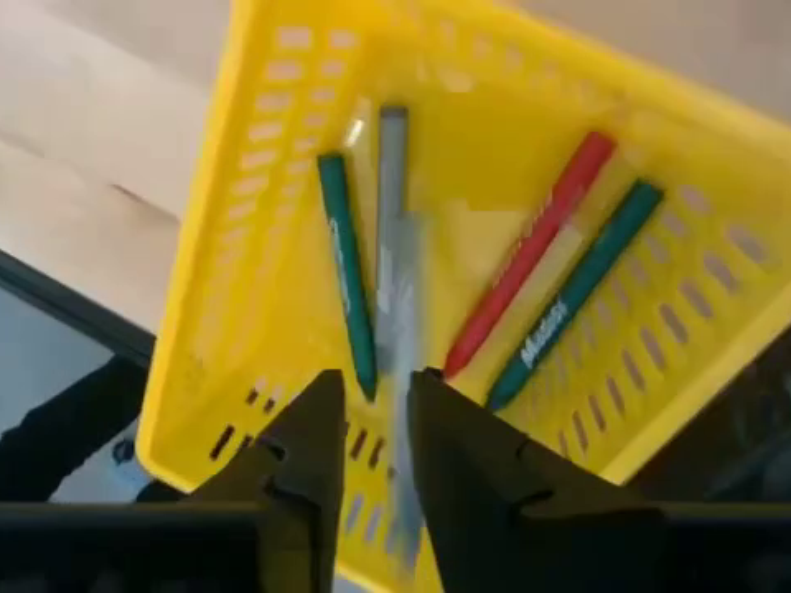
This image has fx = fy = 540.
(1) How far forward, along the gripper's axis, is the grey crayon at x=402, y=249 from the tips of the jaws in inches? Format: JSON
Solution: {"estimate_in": 2.5}
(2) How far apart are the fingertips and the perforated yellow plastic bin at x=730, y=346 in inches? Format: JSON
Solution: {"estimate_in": 2.6}
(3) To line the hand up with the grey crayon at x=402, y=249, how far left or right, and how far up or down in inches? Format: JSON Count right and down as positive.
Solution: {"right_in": 0.5, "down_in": -0.5}
